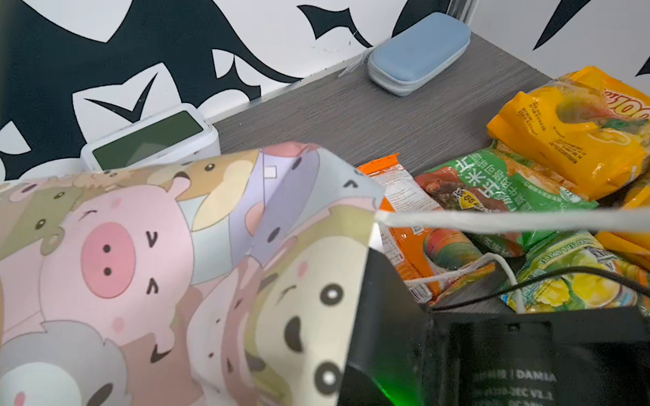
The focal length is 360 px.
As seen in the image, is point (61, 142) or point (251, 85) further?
point (251, 85)

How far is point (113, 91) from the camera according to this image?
397mm

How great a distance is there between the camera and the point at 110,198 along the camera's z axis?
16.1 centimetres

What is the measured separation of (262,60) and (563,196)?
387 mm

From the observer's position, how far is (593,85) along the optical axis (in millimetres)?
489

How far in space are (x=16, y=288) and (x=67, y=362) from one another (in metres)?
0.050

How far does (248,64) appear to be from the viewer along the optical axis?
49.9cm

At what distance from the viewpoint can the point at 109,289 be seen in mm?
140

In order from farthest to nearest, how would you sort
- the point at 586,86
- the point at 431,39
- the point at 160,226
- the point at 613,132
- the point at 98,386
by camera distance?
1. the point at 431,39
2. the point at 586,86
3. the point at 613,132
4. the point at 160,226
5. the point at 98,386

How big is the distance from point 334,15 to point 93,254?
501 millimetres

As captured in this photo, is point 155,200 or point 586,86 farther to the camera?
point 586,86

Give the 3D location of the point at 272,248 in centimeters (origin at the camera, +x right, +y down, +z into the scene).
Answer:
(-1.8, 1.5, 12.0)

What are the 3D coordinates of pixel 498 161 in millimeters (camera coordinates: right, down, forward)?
(180, -38, 416)

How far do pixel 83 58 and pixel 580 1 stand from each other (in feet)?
2.209

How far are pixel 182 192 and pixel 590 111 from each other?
1.550 feet

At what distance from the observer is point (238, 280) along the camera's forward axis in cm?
12.5

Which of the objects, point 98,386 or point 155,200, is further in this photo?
point 155,200

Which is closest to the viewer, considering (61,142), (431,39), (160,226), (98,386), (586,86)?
(98,386)

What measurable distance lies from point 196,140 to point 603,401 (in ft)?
1.187

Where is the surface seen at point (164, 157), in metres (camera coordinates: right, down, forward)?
(-0.165, -0.043, 0.356)

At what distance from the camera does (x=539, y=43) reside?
662mm

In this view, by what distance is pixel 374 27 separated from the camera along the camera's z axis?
2.036 ft

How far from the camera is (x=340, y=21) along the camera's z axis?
0.566 m
